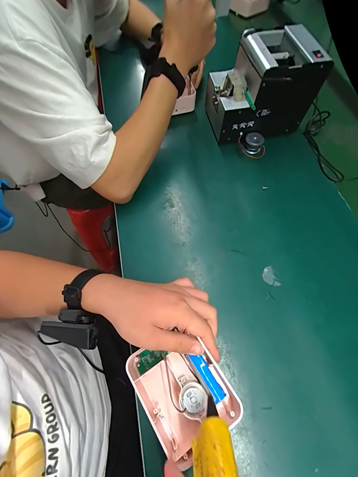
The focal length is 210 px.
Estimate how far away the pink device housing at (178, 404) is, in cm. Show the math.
Edge pixels: (135, 351), (192, 465)
True size ≈ 16.4 cm
Apparent size = √((192 − 135)² + (465 − 351)²) = 127 px
Distance from the camera = focal length × true size ÷ apparent size = 210 × 16.4 ÷ 127 = 27.1 cm
